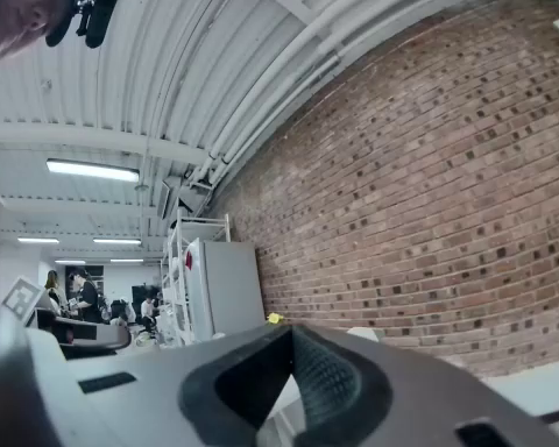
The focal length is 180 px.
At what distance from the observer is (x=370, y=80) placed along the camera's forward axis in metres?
0.979

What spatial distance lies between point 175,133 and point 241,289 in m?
1.999

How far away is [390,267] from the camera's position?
83.2 cm

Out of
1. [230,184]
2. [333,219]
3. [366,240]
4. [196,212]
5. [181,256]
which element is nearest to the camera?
[366,240]

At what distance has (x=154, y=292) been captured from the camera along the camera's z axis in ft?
13.403

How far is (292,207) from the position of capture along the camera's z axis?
145.8 centimetres

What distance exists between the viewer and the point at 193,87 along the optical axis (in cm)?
147.1

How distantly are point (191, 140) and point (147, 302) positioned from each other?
4.127 metres

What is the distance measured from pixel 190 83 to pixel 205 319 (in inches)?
84.61

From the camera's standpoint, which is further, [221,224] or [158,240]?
[158,240]

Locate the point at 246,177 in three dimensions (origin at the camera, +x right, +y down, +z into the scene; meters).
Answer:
(-0.406, -0.561, 2.119)

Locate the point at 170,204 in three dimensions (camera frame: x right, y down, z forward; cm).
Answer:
(-187.3, -34.6, 281.1)

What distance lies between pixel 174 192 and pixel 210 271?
1.802m

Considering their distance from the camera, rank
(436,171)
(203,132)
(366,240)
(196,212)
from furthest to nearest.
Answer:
(196,212)
(203,132)
(366,240)
(436,171)

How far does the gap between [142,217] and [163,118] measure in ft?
8.281

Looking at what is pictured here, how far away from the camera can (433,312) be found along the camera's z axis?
623 millimetres

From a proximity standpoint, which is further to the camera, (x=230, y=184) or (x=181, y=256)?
(x=230, y=184)

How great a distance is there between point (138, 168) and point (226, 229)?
5.292 feet

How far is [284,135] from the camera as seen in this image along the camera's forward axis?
1.639 metres

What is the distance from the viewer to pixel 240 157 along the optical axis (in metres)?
2.310

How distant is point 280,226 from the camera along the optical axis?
155.9cm

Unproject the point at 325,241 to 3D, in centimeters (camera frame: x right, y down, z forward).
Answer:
(31.7, 12.4, 118.3)

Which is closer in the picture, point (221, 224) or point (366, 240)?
point (366, 240)
